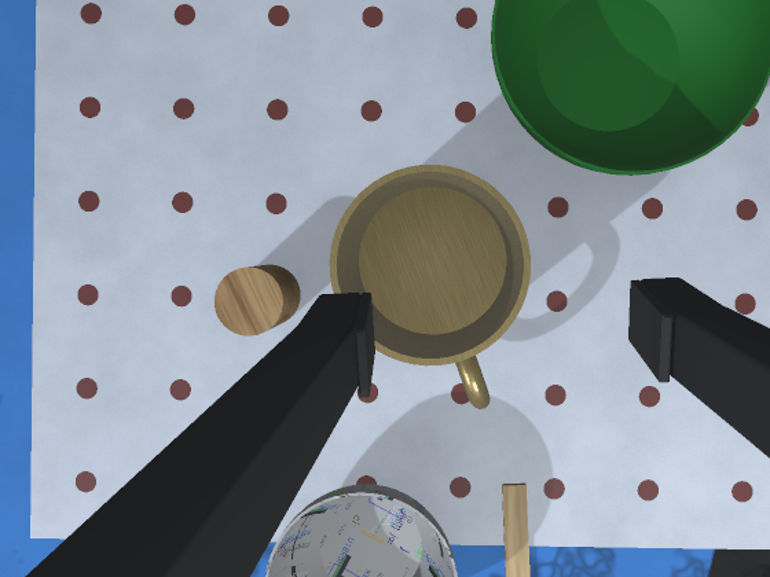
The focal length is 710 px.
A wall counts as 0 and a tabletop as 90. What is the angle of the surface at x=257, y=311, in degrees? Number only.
90
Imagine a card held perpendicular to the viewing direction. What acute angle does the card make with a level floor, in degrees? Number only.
6
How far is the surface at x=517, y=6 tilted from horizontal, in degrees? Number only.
56
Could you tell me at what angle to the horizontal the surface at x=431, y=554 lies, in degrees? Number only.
57
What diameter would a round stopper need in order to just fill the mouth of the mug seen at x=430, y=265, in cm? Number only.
8.5
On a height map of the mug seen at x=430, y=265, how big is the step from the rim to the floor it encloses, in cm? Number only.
8.6
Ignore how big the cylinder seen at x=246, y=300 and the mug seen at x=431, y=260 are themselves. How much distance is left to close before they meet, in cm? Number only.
3.3
